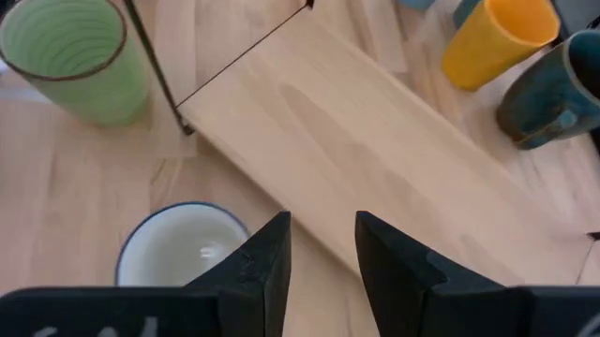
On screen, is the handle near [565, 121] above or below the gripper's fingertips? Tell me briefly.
The handle near [565, 121] appears above the gripper's fingertips in the picture.
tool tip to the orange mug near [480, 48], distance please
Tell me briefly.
Distance is 35.2 cm.
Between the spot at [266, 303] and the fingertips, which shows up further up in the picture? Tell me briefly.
In the picture, the fingertips appear further up.
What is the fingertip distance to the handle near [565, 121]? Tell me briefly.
31.7 cm, roughly.
